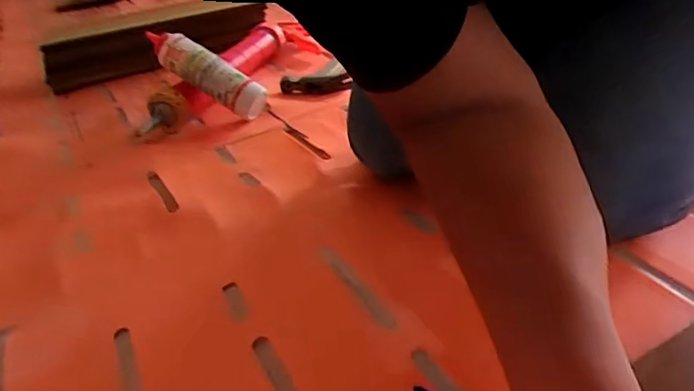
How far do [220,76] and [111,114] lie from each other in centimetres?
28.8

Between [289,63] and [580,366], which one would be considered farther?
[289,63]

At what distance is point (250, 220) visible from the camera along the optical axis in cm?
64.8

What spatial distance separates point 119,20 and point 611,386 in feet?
6.620

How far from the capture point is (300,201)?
0.639m

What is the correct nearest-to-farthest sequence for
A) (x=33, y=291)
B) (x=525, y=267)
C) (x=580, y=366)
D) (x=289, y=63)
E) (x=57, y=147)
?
(x=580, y=366) < (x=525, y=267) < (x=33, y=291) < (x=57, y=147) < (x=289, y=63)

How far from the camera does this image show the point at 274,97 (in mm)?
910

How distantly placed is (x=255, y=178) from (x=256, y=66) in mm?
474

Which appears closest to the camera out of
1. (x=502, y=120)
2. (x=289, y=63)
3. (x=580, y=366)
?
(x=580, y=366)

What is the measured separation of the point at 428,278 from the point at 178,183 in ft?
1.080

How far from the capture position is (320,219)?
0.633 m

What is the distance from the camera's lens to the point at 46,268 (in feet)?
1.884

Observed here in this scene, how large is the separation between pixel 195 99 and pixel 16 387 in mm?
525

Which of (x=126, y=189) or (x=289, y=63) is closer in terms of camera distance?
(x=126, y=189)

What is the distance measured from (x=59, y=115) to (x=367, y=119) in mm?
673

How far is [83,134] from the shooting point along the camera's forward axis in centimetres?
93.2

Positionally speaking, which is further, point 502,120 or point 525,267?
point 502,120

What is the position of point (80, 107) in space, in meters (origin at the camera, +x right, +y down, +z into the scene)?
(-0.516, -0.171, 1.072)

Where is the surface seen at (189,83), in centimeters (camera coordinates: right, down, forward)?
(-25.0, -17.7, 88.1)

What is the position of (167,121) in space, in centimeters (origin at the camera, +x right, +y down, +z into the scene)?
(-27.1, -11.2, 83.6)

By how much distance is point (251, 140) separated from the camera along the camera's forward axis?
2.605 feet

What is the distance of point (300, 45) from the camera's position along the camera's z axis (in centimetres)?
109.7

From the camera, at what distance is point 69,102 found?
42.60 inches
